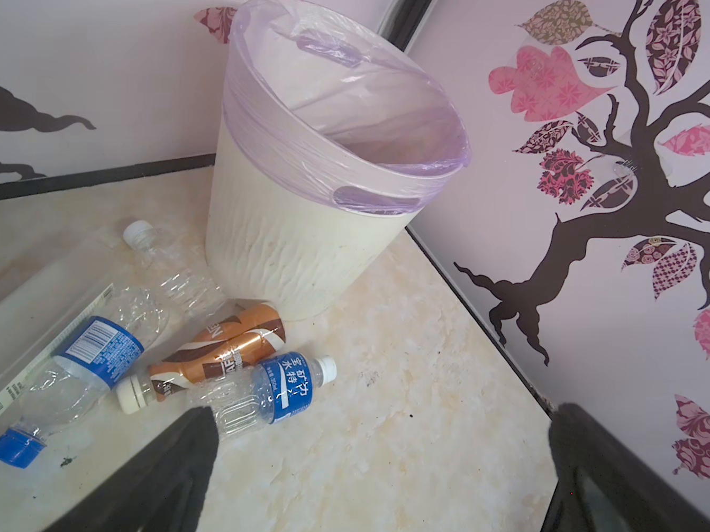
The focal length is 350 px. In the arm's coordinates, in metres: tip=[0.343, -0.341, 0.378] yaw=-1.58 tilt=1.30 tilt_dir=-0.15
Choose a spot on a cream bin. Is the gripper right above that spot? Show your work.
Cream bin: pixel (296, 230)
Going straight down, the gripper lands: below the image
Offset right in the image ~ -0.004 m
Offset up in the image ~ 0.214 m
Image right, in the arm's axes = (cos(yaw), sin(yaw)) = (cos(-1.58), sin(-1.58)) = (-0.009, -1.000)
Image up, in the arm's axes = (-sin(yaw), cos(yaw)) = (1.000, -0.009)
Move = offset right * image right + offset up * image up = -0.004 * (-0.009, -1.000) + 0.214 * (1.000, -0.009) = (0.214, 0.002) m
Goal = tip + move = (0.343, -0.341) + (0.214, 0.002) = (0.557, -0.339) m
Length of the move = sqrt(0.214**2 + 0.002**2) = 0.214 m
Lined up (within 0.02 m)? 0.214 >= 0.02, so no
